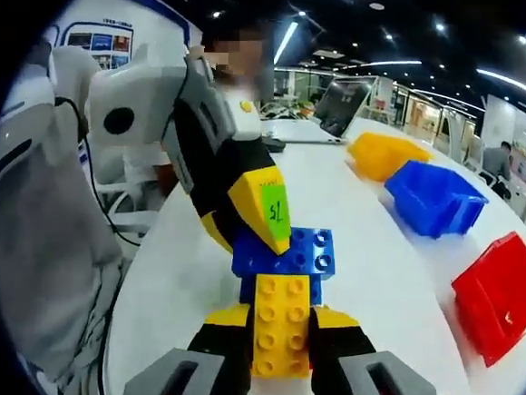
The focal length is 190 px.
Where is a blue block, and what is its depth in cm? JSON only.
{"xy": [309, 256], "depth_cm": 11.2}
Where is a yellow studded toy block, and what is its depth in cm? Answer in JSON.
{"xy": [281, 299], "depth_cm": 10.0}
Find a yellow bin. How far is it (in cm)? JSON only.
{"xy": [380, 155], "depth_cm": 33.1}
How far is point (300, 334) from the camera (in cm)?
8.9
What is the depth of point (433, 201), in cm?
29.0
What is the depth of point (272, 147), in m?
0.443
